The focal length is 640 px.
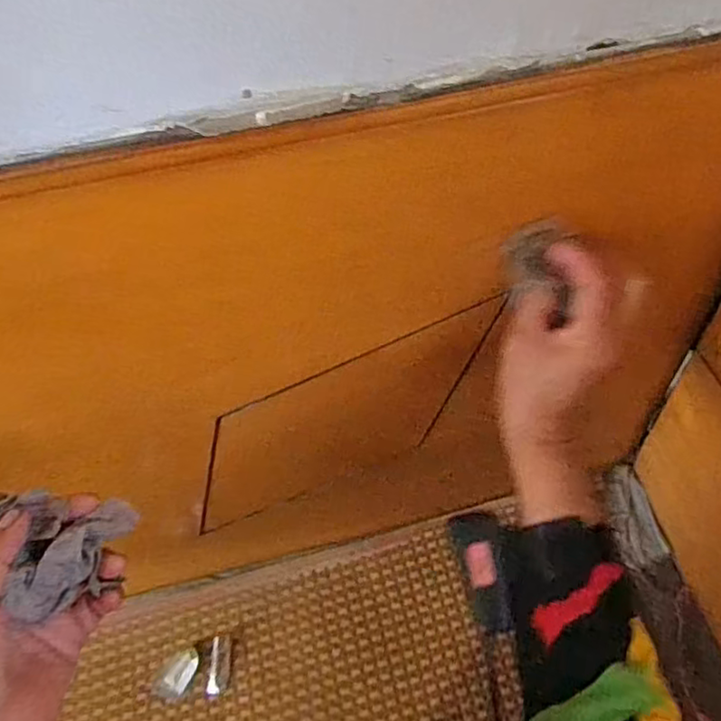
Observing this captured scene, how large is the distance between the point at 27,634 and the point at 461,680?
46.0 cm

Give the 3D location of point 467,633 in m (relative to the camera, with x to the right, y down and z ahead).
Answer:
(0.116, 0.288, 0.697)

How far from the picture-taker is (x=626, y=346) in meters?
0.38

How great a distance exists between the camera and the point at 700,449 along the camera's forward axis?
0.58m

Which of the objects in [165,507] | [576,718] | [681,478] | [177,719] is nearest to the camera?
[576,718]

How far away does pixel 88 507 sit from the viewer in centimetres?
38.1

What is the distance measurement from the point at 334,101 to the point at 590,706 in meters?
0.35

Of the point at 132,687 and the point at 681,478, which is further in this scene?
the point at 132,687

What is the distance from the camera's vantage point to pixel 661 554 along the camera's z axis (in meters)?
0.69

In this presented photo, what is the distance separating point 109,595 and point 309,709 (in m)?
0.38

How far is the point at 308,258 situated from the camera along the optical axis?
1.266 feet

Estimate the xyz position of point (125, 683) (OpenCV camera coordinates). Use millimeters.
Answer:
(-242, 335, 726)

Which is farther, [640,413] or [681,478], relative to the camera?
[640,413]

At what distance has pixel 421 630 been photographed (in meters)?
0.71

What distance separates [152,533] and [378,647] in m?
0.29

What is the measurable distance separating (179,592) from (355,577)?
0.638 feet

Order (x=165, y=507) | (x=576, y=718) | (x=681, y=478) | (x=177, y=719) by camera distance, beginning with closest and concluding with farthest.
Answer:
1. (x=576, y=718)
2. (x=681, y=478)
3. (x=177, y=719)
4. (x=165, y=507)

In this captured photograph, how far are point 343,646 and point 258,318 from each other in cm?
42.6

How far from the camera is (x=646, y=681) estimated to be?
1.172 ft

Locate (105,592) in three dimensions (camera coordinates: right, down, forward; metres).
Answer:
(-0.141, 0.129, 0.388)

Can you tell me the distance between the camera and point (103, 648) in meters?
0.74

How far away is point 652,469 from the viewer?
68.7 cm

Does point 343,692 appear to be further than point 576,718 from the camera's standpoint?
Yes
